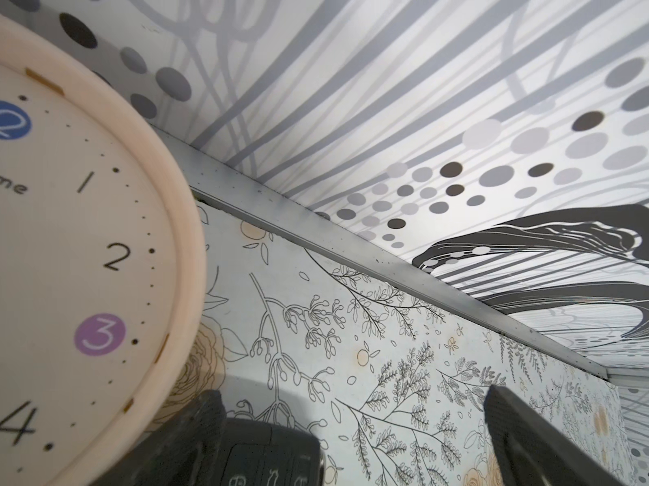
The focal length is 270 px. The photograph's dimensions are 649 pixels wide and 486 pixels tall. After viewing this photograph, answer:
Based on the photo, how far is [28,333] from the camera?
77 millimetres

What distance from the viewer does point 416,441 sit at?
178 millimetres

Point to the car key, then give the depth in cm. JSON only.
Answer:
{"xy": [268, 456], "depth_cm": 10.7}

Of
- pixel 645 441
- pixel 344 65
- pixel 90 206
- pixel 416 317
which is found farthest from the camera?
pixel 645 441

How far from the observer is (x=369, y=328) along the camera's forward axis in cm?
18.0

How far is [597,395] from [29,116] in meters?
0.699

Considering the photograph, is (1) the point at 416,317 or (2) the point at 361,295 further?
(1) the point at 416,317

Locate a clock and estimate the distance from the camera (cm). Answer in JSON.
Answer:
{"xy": [61, 252], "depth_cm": 8.5}

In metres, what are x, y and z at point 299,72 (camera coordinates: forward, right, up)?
(0.119, -0.010, 0.068)

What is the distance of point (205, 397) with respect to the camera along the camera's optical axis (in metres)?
0.092

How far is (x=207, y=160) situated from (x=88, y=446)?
0.417 ft

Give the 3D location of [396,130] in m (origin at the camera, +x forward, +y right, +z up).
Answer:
(0.134, 0.037, 0.053)

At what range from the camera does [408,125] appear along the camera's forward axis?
0.130m

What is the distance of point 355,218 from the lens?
198mm

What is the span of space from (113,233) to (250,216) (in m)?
0.077

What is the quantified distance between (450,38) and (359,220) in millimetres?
118

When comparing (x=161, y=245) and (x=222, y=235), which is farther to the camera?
(x=222, y=235)

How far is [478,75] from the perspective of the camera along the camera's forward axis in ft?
0.347

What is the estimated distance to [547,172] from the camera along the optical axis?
138 mm
